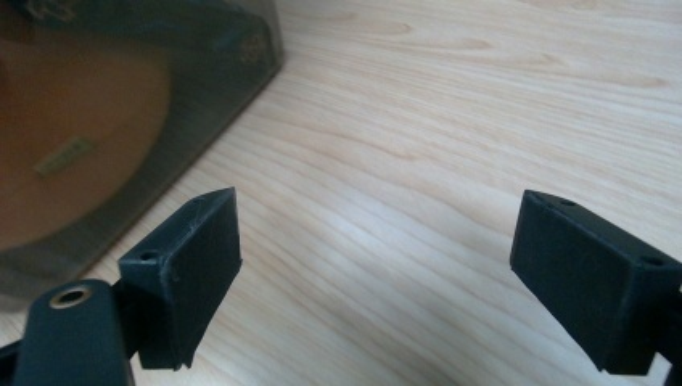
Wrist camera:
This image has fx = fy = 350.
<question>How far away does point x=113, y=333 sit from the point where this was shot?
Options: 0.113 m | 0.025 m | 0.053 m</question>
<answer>0.053 m</answer>
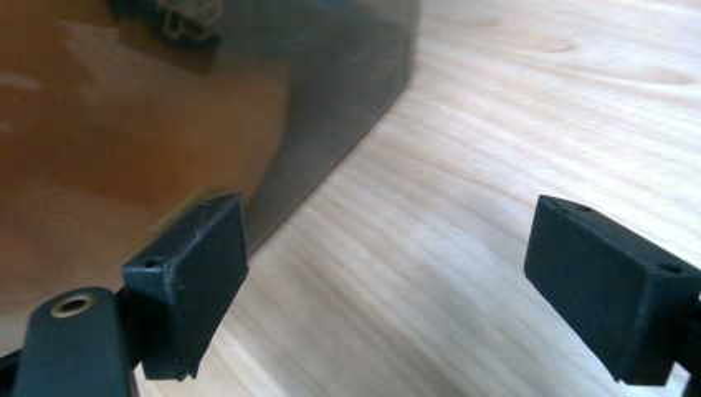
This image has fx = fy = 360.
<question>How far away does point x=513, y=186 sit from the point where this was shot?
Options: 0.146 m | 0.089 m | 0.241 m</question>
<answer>0.146 m</answer>
